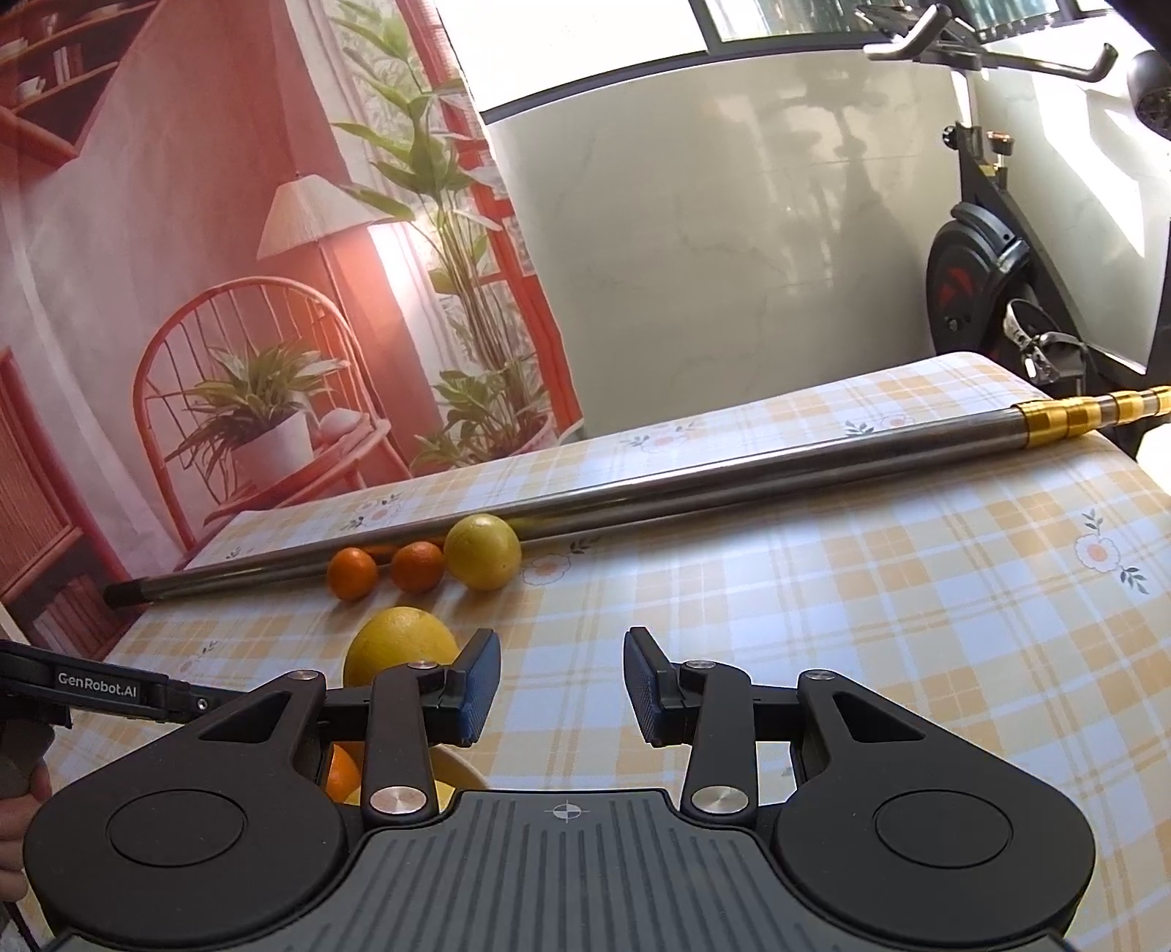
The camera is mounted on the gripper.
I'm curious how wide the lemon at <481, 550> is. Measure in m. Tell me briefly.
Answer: Approximately 0.046 m.
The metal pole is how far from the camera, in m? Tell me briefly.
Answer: Estimated at 0.305 m.
